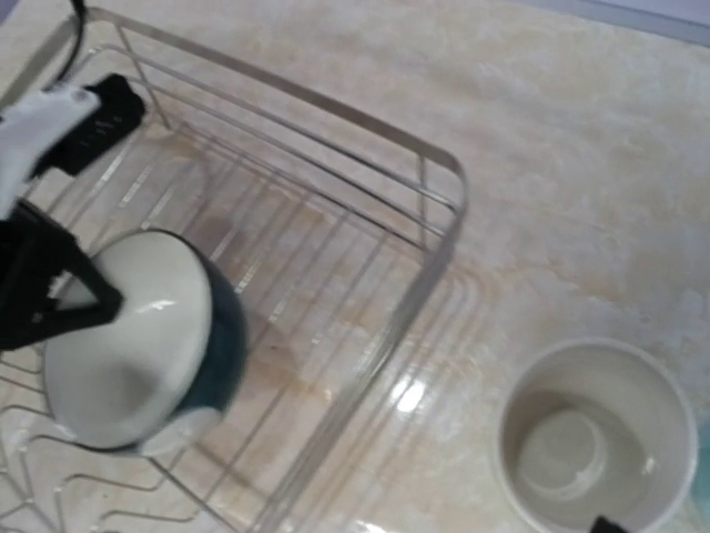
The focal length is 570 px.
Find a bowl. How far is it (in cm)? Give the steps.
Position in the image: (141, 383)
Edge pixels: (95, 450), (203, 257)
Span in pixels = sqrt((203 - 95)**2 + (450 - 257)**2) = 221 px
True span ~ 10.9 cm
Distance = focal length * true span / span in pixels = 570 * 10.9 / 221 = 28.1 cm
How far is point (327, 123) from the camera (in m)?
0.40
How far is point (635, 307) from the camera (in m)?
0.31
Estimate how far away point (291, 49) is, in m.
0.44
